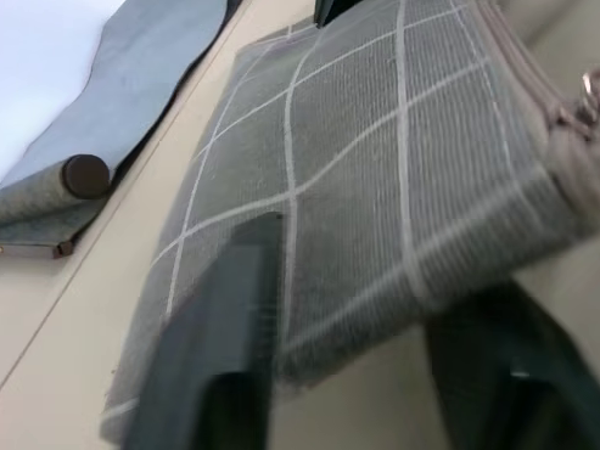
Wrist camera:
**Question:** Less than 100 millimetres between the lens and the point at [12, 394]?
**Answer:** no

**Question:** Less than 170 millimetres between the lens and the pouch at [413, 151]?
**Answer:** yes

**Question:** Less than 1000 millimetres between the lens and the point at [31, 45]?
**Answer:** yes

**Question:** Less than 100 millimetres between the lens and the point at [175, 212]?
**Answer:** no

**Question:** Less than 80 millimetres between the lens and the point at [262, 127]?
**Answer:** no

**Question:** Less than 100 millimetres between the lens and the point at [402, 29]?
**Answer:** no

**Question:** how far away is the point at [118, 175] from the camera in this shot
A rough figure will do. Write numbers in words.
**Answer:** three hundred twenty-three millimetres

